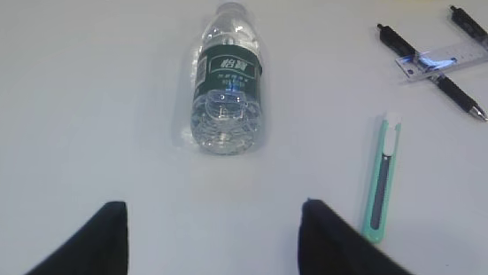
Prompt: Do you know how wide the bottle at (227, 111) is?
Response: 57 millimeters.

